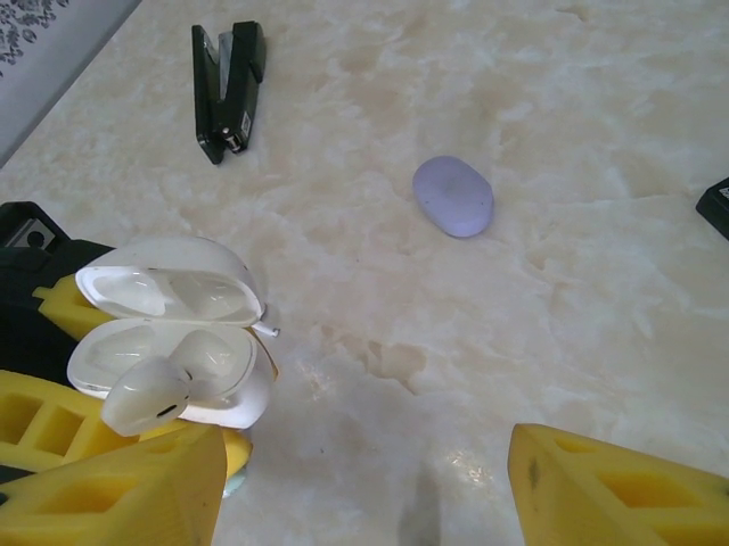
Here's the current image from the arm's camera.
| the earbud located at [150, 395] → the black stapler located at [229, 71] length (m) | 0.390 |
| the black stapler located at [229, 71] breadth (m) | 0.056 |
| the earbud located at [150, 395] vs the black stapler located at [229, 71] closest | earbud |
